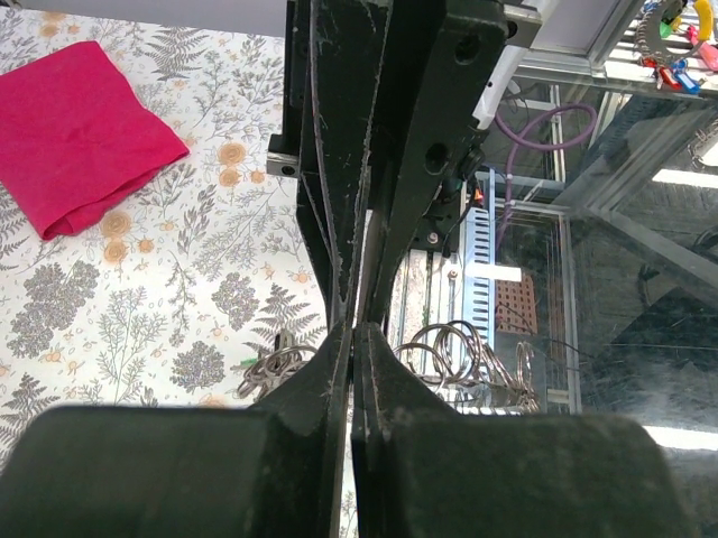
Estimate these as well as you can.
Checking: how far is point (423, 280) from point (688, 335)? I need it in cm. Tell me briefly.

Around 33.8 centimetres.

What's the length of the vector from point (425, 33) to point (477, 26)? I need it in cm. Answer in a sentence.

My estimate is 1.4 centimetres.

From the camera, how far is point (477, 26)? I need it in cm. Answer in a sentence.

Its depth is about 11.8 centimetres.

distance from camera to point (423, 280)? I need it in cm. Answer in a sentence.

Its depth is about 55.6 centimetres.

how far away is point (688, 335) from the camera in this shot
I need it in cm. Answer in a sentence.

Its depth is about 54.0 centimetres.

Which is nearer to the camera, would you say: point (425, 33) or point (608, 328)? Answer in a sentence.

That would be point (425, 33).

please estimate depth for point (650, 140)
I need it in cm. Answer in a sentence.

I'd estimate 66.0 centimetres.

